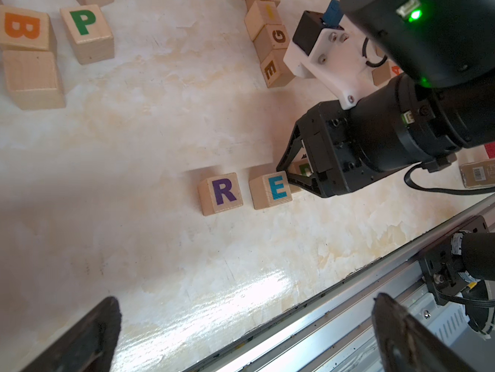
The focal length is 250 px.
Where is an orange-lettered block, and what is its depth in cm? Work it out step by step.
Location: (25, 32)
Endpoints: (25, 50), (28, 9)
Size in pixels = sqrt((28 - 25)**2 + (50 - 9)**2) = 41 px
Physical size ~ 3.0 cm
Distance = focal length * physical size / size in pixels = 250 * 3.0 / 41 = 18.3 cm
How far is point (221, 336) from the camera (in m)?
0.218
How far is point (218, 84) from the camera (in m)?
0.274
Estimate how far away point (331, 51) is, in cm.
21.2
